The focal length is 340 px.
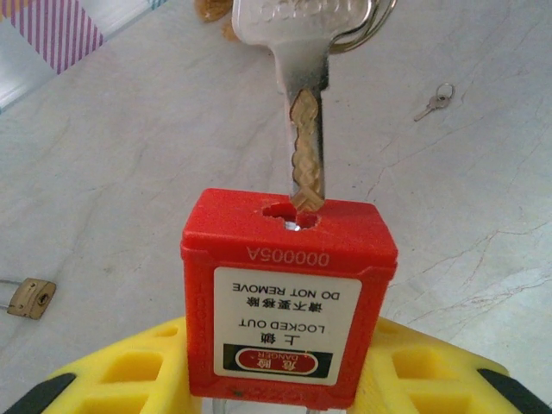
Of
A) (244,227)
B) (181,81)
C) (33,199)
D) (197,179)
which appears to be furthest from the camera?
(181,81)

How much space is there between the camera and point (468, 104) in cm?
27.2

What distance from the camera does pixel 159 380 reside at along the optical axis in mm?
61

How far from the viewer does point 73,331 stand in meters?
0.254

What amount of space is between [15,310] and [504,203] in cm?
37.0

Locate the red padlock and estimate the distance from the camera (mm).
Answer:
(289, 297), 62 mm

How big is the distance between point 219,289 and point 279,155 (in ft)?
0.790

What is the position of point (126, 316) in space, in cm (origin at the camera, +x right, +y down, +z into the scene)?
(-10.7, 8.1, 24.9)

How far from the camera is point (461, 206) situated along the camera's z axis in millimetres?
229

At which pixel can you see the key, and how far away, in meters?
[304, 95], 0.062 meters

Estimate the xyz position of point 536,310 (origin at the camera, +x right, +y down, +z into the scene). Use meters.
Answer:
(0.148, 0.057, 0.187)

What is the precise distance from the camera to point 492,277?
0.661ft

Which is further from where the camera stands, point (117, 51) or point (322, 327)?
point (117, 51)

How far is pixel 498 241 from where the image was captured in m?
0.211

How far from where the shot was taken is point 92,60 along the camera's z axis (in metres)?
0.475

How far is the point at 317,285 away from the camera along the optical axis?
6.0 cm

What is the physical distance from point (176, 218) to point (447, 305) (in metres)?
0.210

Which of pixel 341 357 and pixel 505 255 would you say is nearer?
pixel 341 357

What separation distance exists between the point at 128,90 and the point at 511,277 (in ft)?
1.399
